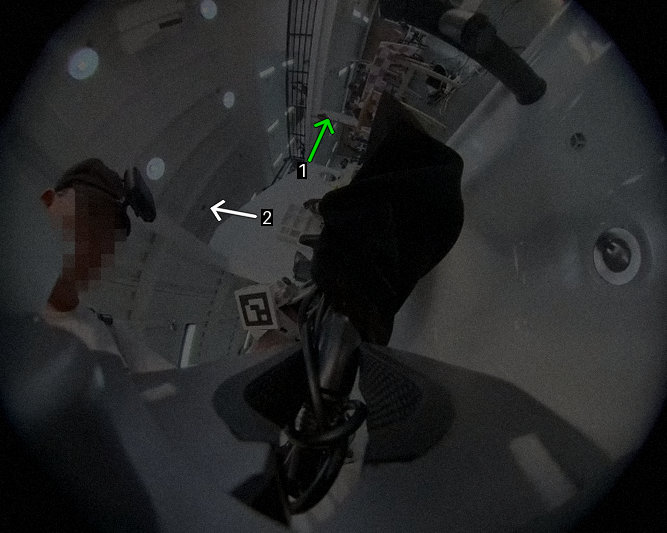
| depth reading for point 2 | 5.39 metres |
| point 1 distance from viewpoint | 2.44 metres |
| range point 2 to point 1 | 5.72 metres |
